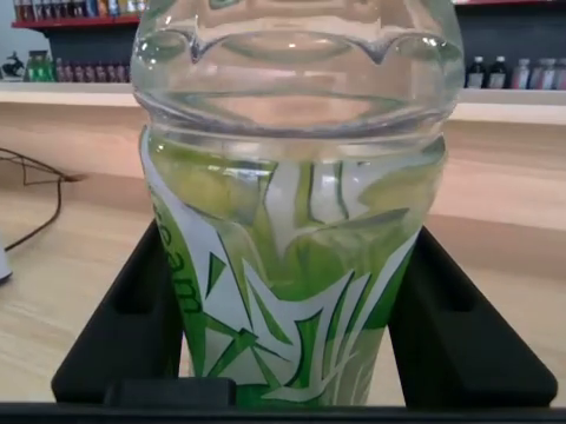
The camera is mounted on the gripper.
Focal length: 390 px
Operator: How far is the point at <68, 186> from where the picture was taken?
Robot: 0.719 metres
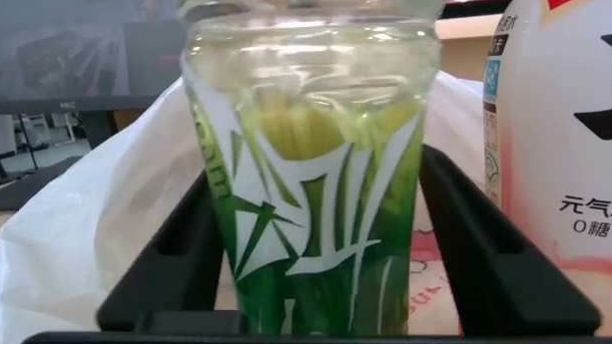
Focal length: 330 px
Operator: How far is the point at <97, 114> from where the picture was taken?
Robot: 0.461 metres
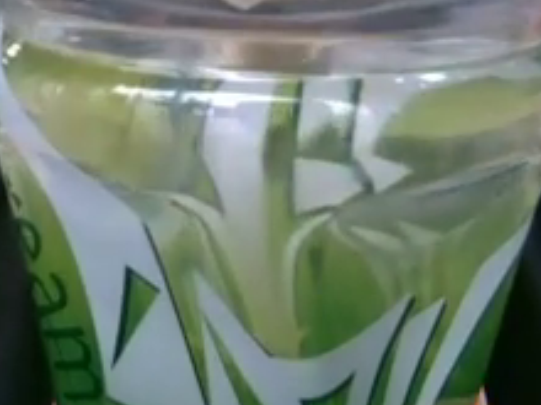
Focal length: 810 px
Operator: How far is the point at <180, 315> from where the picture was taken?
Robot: 0.082 metres
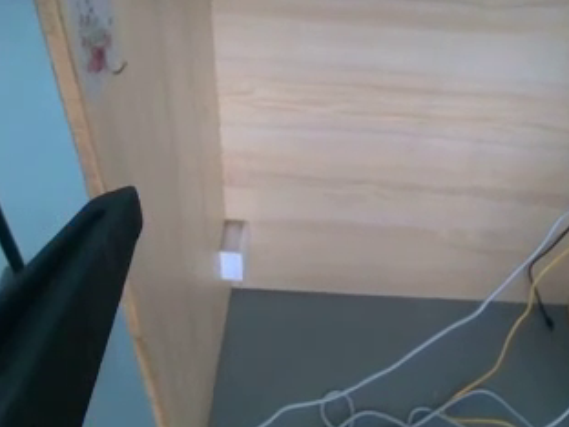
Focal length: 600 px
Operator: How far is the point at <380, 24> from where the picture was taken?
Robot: 0.923 metres
